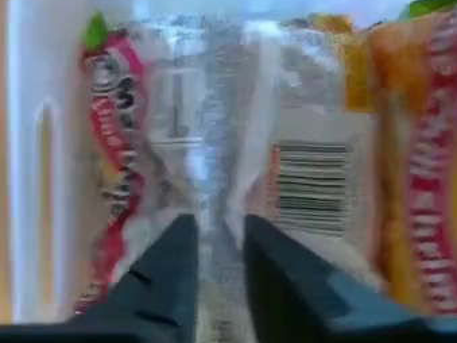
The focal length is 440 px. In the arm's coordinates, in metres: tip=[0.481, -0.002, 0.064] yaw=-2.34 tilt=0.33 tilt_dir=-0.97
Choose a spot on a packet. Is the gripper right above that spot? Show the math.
Packet: at (186, 145)
Going straight down, the gripper lands at: (211, 215)
Error right in the picture ≈ -0.007 m
Error up in the picture ≈ 0.021 m
Picture right, in the arm's axes = (cos(yaw), sin(yaw)) = (cos(-2.34), sin(-2.34)) = (-0.696, -0.718)
Picture up, in the arm's axes = (-sin(yaw), cos(yaw)) = (0.718, -0.696)
Move = error right × picture right + error up × picture up = -0.007 × (-0.696, -0.718) + 0.021 × (0.718, -0.696) = (0.020, -0.010) m
New position = tip + move = (0.481, -0.002) + (0.020, -0.010) = (0.501, -0.012) m
Distance to move = √(0.020² + (-0.010)²) = 0.022 m
Lined up (within 0.02 m)? 0.022 ≥ 0.02, so no
